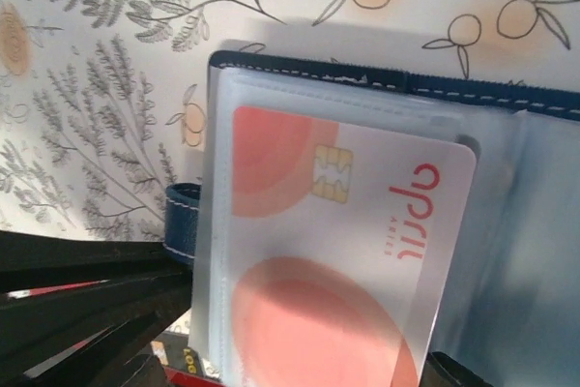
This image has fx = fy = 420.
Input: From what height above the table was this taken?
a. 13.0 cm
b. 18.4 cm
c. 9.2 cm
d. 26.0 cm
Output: c
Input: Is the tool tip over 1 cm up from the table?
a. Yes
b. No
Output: a
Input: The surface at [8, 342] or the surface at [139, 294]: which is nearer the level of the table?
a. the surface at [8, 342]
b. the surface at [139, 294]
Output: b
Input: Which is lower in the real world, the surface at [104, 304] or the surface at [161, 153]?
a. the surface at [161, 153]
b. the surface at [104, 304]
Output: a
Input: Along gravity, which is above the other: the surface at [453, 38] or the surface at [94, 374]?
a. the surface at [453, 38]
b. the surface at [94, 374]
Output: b
